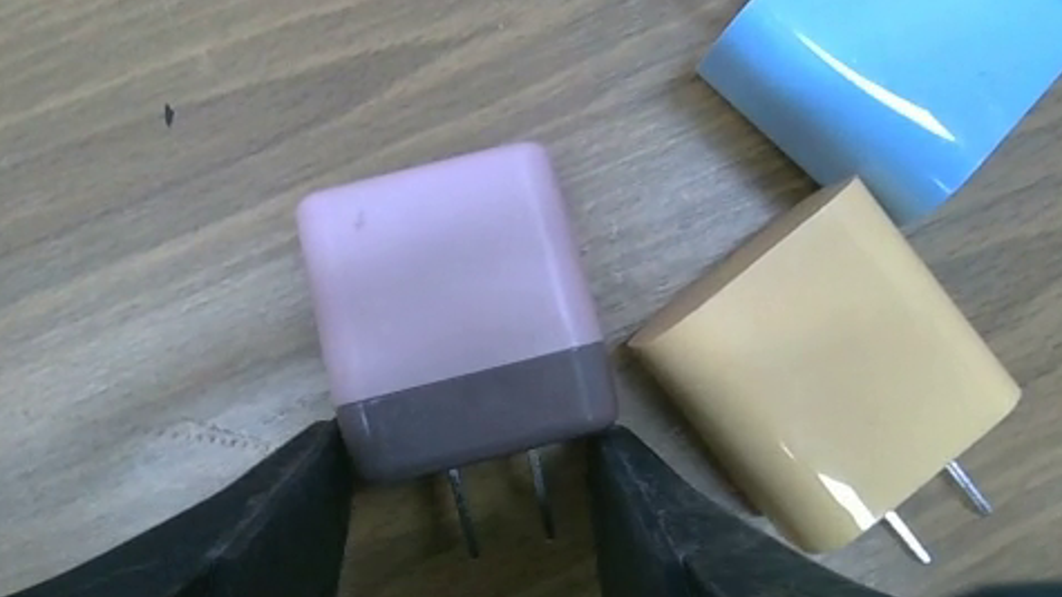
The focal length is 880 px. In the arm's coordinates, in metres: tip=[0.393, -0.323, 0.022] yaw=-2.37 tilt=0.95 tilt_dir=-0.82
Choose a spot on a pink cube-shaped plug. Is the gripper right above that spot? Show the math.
Pink cube-shaped plug: at (461, 340)
Going straight down, the gripper lands at: (470, 438)
Gap right in the picture: about 0.000 m
Gap up in the picture: about 0.016 m
Picture right, in the arm's axes = (cos(yaw), sin(yaw)) = (cos(-2.37), sin(-2.37)) = (-0.717, -0.697)
Picture up, in the arm's axes = (-sin(yaw), cos(yaw)) = (0.697, -0.717)
Move = gap right * picture right + gap up * picture up = 0.000 * (-0.717, -0.697) + 0.016 * (0.697, -0.717) = (0.011, -0.011) m
Target = tip + move = (0.393, -0.323) + (0.011, -0.011) = (0.404, -0.334) m
Distance to move = sqrt(0.011^2 + (-0.011)^2) = 0.016 m
Lined up (within 0.02 m)? 0.016 < 0.02, so yes
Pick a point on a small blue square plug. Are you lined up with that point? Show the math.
Small blue square plug: at (897, 45)
Going straight down, the gripper lands at: (470, 438)
Gap right in the picture: about 0.064 m
Gap up in the picture: about 0.057 m
Picture right, in the arm's axes = (cos(yaw), sin(yaw)) = (cos(-2.37), sin(-2.37)) = (-0.717, -0.697)
Picture up, in the arm's axes = (-sin(yaw), cos(yaw)) = (0.697, -0.717)
Move = gap right * picture right + gap up * picture up = 0.064 * (-0.717, -0.697) + 0.057 * (0.697, -0.717) = (-0.006, -0.085) m
Target = tip + move = (0.393, -0.323) + (-0.006, -0.085) = (0.387, -0.408) m
Distance to move = sqrt((-0.006)^2 + (-0.085)^2) = 0.085 m
Lined up (within 0.02 m)? 0.085 >= 0.02, so no
